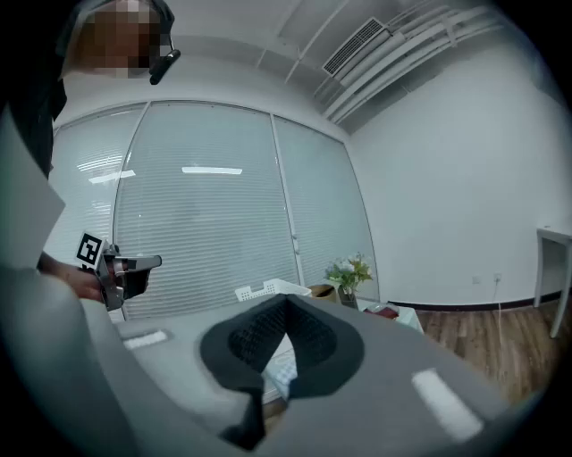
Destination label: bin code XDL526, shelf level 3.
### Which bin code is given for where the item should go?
The bin code is XDL526.

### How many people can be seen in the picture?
One person can be seen.

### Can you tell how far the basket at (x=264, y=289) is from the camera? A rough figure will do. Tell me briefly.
In this image, the depth of the basket at (x=264, y=289) is roughly 75 centimetres.

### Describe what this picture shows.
A wide-angle view of a room with a wooden floor, large windows with closed blinds, a person on the left holding a gripper device, and a vase of flowers on a table beyond a dark gripper in front.

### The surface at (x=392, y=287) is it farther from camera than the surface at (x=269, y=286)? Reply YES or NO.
YES

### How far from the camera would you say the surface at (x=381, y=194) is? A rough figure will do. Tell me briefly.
Measured from the camera, the surface at (x=381, y=194) is 148 centimetres away.

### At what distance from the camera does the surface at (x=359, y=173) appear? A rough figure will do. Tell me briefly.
The surface at (x=359, y=173) lies at roughly 167 centimetres from the camera.

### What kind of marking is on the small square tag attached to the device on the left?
A black and white square code pattern

